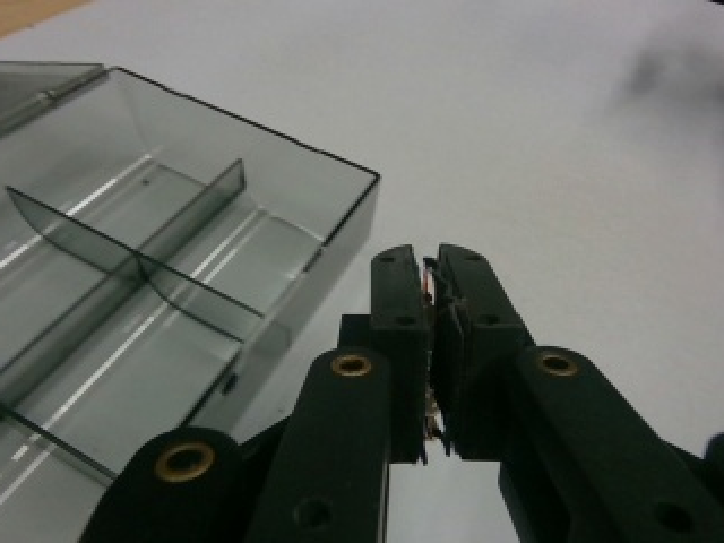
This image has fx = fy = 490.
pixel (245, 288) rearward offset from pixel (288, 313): 4.1 cm
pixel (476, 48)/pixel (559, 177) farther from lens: pixel (476, 48)
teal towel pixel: not in view
